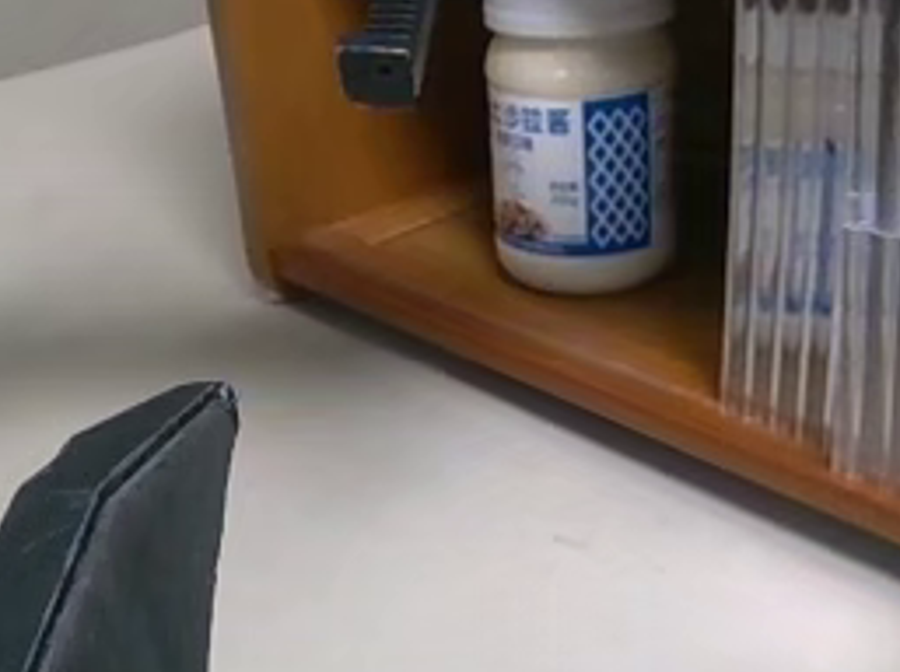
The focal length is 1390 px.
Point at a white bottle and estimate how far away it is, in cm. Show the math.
Position in the image: (579, 61)
Edges: (490, 127), (668, 119)
Span in the image = √((668 − 490)² + (127 − 119)²) = 178 px
True span ≈ 5.0 cm
Distance = focal length × true span / span in the image = 1390 × 5.0 / 178 = 39.0 cm
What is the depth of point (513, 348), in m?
0.371
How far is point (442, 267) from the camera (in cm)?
42.6
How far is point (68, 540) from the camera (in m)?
0.081
